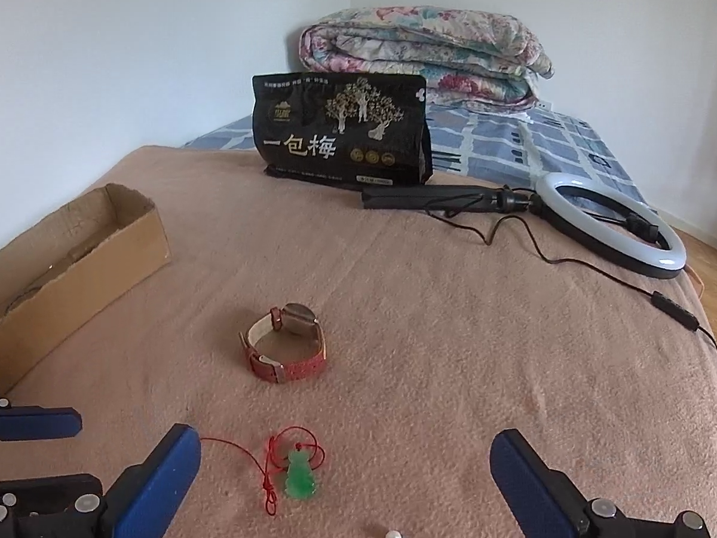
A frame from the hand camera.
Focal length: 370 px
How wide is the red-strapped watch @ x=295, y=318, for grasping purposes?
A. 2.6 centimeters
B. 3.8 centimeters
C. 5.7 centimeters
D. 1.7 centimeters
C.
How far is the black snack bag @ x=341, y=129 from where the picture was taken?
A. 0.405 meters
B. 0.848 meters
A.
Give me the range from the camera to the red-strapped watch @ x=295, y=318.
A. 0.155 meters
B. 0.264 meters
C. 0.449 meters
B.
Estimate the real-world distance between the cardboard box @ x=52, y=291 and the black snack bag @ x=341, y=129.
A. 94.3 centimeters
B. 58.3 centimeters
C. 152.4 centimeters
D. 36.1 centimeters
D.
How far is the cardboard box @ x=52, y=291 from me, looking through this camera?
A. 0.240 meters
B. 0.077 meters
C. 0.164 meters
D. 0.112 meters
A.
